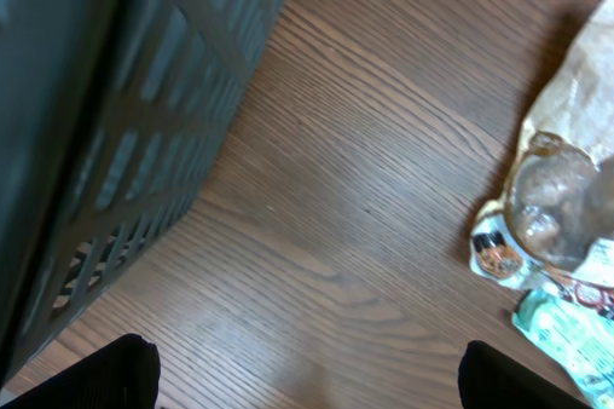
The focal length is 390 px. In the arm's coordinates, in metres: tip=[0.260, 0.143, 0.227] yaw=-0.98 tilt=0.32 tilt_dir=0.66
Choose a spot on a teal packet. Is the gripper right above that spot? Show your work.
Teal packet: pixel (613, 358)
Where the gripper would land: (310, 221)
Gap right in the image ≈ 0.244 m
Gap up in the image ≈ -0.102 m
Image right, in the arm's axes = (cos(yaw), sin(yaw)) = (cos(-0.98), sin(-0.98)) = (0.557, -0.830)
Image up, in the arm's axes = (-sin(yaw), cos(yaw)) = (0.830, 0.557)
Move = gap right × image right + gap up × image up = 0.244 × (0.557, -0.830) + (-0.102) × (0.830, 0.557) = (0.051, -0.259) m
Goal = tip + move = (0.260, 0.143) + (0.051, -0.259) = (0.311, -0.116) m
Length of the move = √(0.051² + (-0.259)²) = 0.264 m
Lined up (within 0.02 m)? 0.264 ≥ 0.02, so no
